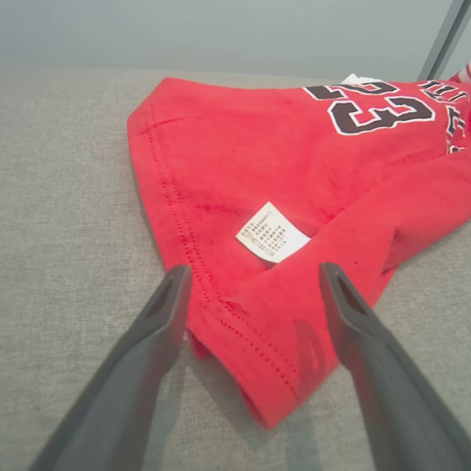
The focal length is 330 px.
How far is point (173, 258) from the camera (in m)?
0.152
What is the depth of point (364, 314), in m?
0.081
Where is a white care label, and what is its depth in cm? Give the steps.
Location: (271, 231)
Opposite edges: (256, 255), (288, 220)
Size in the image = √((288 − 256)² + (255 − 220)²) = 47 px
Physical size ≈ 2.5 cm
Distance from the camera = focal length × physical size / size in the image = 330 × 2.5 / 47 = 17.6 cm
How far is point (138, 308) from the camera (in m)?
0.139
